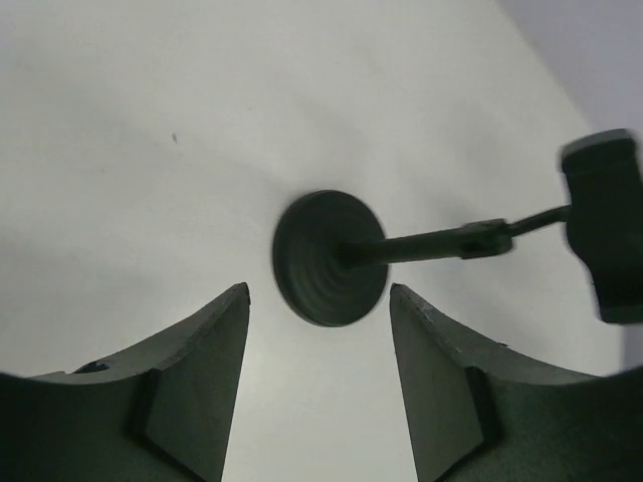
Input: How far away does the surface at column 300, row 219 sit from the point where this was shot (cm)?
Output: The surface at column 300, row 219 sits about 29.5 cm away.
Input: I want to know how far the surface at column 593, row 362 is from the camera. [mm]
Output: I'd estimate 599 mm.
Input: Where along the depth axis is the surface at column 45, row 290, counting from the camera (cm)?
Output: Looks like 20.8 cm.
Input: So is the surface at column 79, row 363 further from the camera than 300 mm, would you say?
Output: no
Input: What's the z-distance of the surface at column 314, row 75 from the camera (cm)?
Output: Close to 32.9 cm.
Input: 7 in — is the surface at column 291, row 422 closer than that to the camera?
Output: no
